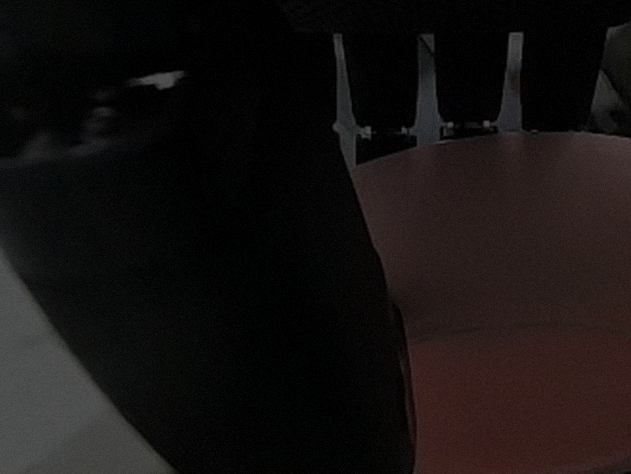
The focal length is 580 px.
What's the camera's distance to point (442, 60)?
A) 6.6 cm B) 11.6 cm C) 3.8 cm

B)

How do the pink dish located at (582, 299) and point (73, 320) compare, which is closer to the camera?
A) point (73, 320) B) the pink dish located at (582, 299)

A)

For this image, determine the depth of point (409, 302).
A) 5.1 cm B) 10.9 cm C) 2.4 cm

B)

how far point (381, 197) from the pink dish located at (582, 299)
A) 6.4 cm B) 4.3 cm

B)

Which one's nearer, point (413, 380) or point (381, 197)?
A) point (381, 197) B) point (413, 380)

A)

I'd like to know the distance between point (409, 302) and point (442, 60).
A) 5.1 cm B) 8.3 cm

A)

